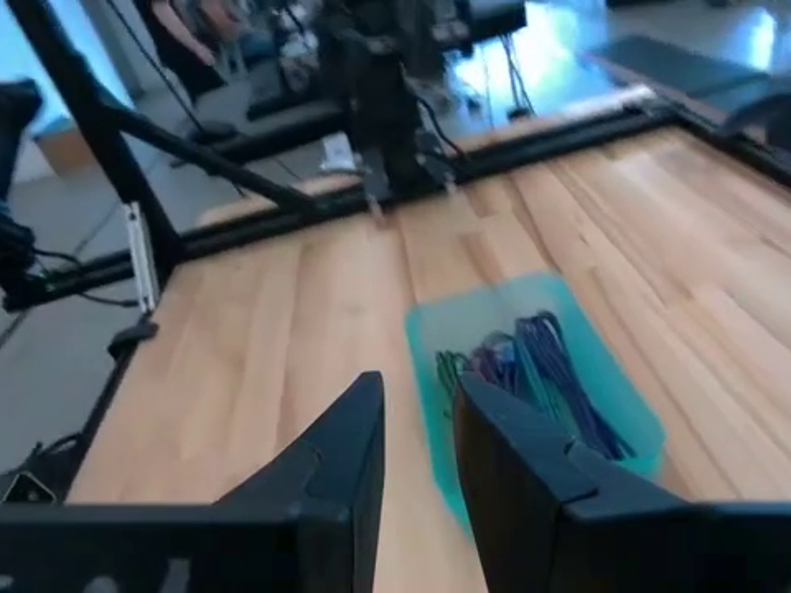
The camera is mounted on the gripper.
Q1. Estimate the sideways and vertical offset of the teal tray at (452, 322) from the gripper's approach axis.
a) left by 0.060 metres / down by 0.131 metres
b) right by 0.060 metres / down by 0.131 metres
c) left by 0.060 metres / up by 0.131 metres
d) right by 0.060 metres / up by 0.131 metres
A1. b

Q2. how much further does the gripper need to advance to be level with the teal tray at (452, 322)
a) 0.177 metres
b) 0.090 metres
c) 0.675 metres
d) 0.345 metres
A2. d

